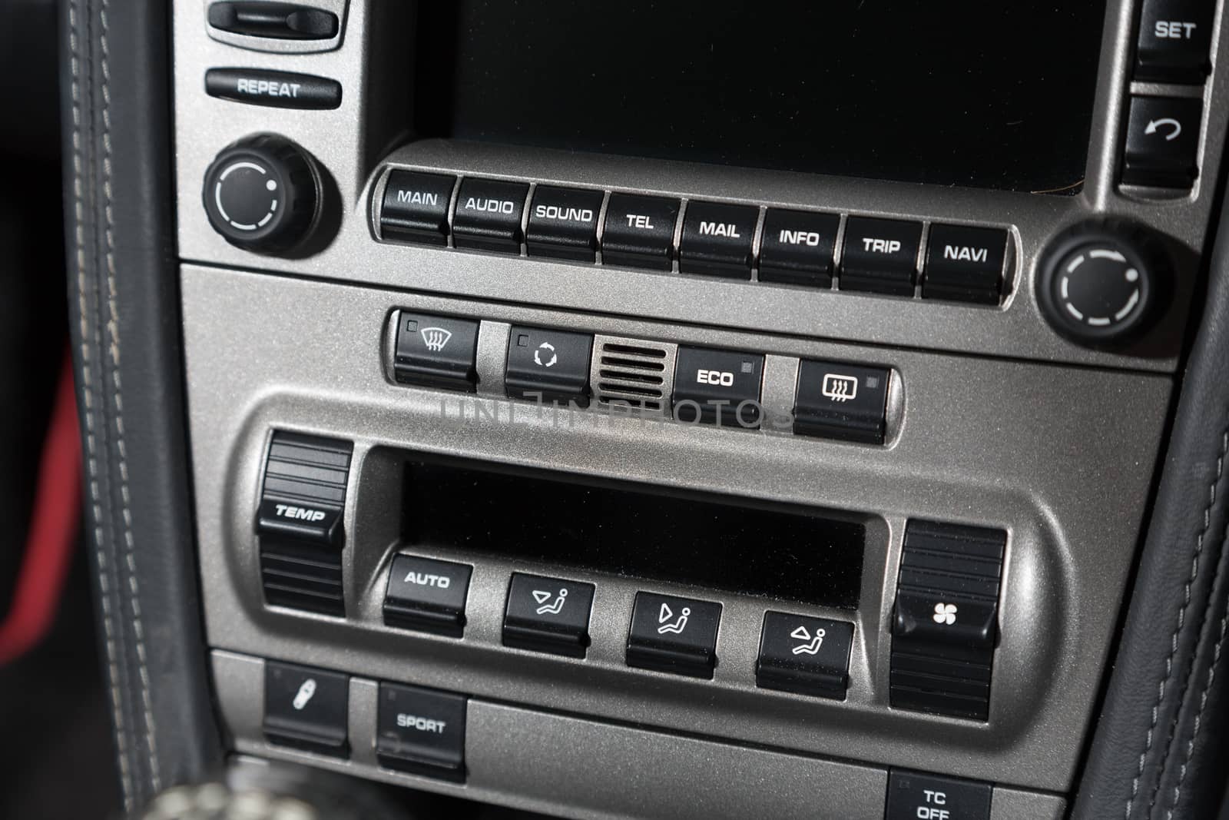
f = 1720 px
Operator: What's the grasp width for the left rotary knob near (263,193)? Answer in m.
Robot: 0.024
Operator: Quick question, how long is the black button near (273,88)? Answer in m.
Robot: 0.027
